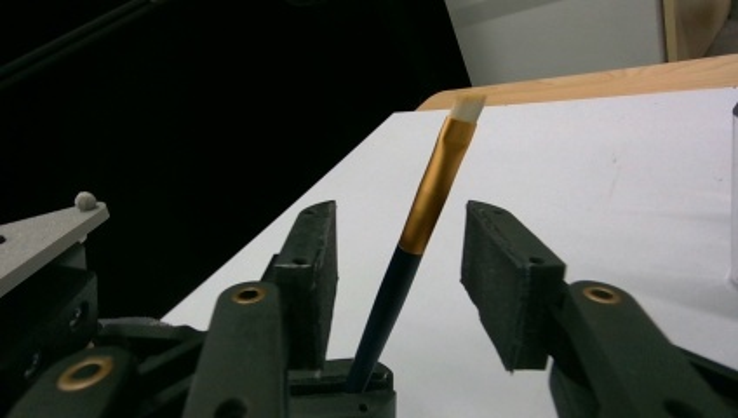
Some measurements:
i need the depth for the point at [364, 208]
16.7 in
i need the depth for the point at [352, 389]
4.9 in
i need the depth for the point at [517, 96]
19.5 in
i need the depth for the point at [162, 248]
45.3 in
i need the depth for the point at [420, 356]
9.7 in
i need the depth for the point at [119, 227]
42.0 in
